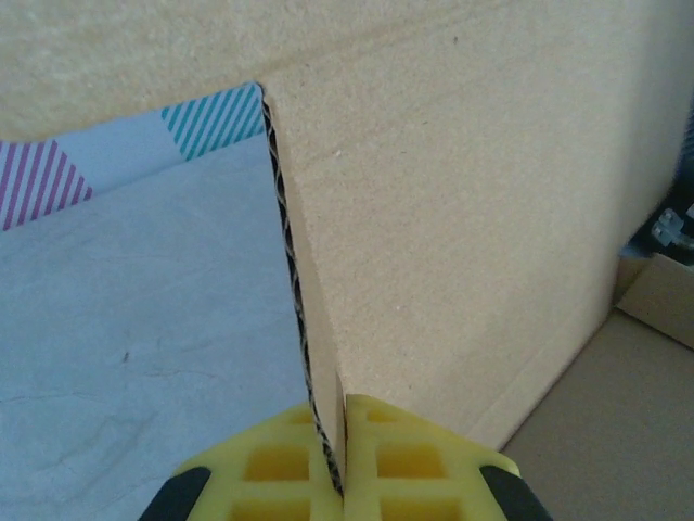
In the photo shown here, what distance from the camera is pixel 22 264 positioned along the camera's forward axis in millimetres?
350

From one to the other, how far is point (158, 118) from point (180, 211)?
90 millimetres

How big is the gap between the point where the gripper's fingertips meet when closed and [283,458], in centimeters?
2.4

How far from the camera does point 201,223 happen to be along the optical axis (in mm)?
349

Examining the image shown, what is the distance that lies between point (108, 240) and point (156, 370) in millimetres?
142

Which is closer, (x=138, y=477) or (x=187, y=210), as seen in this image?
(x=138, y=477)

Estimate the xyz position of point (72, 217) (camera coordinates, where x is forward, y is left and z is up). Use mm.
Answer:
(378, 241, 40)

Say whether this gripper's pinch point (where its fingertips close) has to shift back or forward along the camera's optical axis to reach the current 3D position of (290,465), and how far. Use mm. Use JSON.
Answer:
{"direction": "back", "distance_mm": 21}

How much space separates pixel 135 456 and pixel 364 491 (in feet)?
0.753

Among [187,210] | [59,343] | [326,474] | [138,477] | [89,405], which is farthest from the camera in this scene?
[187,210]

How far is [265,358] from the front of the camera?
10.40 inches

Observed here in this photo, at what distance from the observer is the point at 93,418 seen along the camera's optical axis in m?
0.256

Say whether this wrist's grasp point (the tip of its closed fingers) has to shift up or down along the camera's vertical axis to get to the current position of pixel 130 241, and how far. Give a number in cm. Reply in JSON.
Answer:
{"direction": "up", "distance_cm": 5.2}

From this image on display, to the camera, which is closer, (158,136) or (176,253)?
(176,253)

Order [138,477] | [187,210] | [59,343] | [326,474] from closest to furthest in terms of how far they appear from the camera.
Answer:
[326,474]
[138,477]
[59,343]
[187,210]

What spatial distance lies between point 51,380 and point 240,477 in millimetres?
281

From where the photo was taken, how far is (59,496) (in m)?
0.230

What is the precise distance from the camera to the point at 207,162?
400 millimetres

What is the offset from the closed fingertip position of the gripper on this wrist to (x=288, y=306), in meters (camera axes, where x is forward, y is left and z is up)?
(0.193, 0.036, 0.005)

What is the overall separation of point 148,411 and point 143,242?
0.147 metres

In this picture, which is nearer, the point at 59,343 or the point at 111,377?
the point at 111,377

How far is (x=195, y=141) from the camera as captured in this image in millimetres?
404

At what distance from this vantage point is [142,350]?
28.1 centimetres

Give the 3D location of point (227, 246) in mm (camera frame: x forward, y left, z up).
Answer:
(328, 87, 12)

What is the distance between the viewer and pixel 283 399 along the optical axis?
24.6 centimetres

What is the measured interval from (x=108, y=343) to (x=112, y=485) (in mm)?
94

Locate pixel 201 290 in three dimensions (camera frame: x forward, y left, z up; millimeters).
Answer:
(305, 100, -20)
